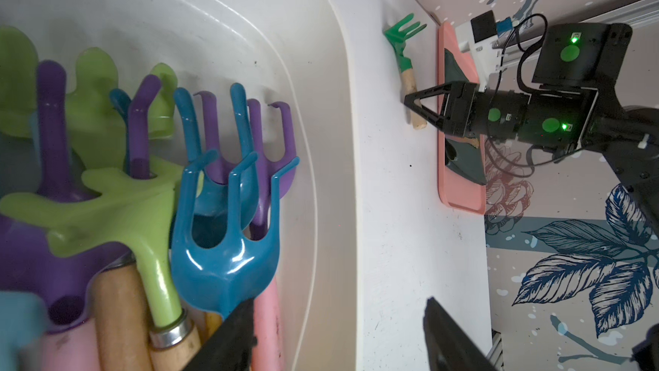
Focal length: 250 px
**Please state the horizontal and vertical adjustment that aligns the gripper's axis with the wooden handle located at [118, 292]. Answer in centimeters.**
11.4 centimeters to the left, 2.6 centimeters down

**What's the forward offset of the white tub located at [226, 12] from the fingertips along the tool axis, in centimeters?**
About 16.5 centimeters

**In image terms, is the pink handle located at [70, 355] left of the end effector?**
Yes

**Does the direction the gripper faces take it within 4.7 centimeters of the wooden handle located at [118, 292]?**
No

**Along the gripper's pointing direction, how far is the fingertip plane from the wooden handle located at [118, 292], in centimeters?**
About 2.7 centimeters

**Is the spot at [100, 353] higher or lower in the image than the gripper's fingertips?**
Lower

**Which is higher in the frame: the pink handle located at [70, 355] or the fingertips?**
The fingertips

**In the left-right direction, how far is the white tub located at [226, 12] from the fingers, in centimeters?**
8.7 centimeters to the left

